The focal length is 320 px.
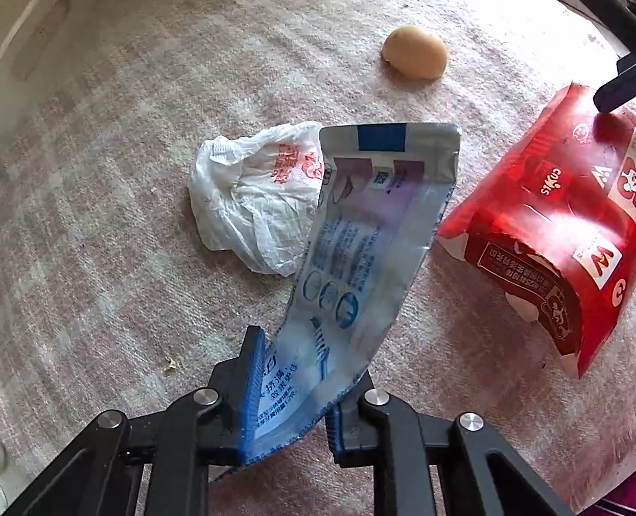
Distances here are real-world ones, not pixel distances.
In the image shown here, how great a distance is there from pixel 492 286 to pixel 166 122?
19.6 centimetres

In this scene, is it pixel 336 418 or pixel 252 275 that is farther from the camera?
pixel 252 275

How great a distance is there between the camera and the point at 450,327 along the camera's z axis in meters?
0.132

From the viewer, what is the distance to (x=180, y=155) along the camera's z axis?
0.149 meters

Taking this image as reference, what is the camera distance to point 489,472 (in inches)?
1.91

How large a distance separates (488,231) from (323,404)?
0.086 m

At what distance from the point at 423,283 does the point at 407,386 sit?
46 mm

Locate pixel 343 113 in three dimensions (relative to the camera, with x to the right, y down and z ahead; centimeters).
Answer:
(1.5, -7.7, 15.6)

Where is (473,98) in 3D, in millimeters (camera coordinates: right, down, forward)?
(97, -97, 158)

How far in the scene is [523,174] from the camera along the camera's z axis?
0.358ft

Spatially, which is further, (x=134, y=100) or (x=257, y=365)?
(x=134, y=100)

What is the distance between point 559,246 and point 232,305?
0.446 ft

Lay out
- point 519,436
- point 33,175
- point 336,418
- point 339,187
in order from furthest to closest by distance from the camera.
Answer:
point 33,175 → point 519,436 → point 339,187 → point 336,418

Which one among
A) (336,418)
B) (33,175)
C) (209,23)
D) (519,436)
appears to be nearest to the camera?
(336,418)

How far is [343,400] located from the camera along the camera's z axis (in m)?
0.078

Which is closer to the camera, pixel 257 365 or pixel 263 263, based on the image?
pixel 257 365

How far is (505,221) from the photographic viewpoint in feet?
0.342

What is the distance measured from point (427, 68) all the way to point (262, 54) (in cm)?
10.1

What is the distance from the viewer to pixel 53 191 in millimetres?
144

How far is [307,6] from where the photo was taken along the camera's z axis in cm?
17.9

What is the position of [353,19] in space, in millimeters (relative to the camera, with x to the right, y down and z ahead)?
(30, -169, 175)

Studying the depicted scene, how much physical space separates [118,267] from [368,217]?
127 mm

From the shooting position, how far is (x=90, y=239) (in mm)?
139
